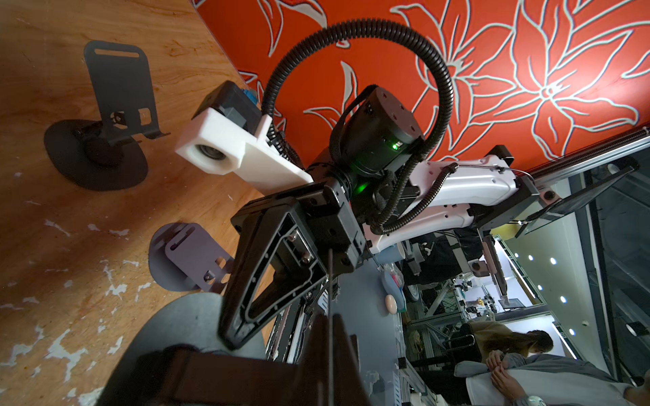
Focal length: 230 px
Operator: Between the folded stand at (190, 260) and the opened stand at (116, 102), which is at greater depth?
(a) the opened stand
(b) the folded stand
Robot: (b)
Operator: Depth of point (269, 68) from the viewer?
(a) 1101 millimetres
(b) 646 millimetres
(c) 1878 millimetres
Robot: (b)
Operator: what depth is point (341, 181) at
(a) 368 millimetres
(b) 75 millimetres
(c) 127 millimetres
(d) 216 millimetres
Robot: (d)
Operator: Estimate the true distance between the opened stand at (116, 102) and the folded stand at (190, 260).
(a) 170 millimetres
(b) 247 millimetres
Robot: (a)
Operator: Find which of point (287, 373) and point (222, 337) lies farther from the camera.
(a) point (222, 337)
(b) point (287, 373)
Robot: (a)
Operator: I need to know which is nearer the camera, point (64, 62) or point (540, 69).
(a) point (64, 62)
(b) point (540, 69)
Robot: (a)
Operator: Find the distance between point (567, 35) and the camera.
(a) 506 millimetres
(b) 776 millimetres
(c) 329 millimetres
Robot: (a)
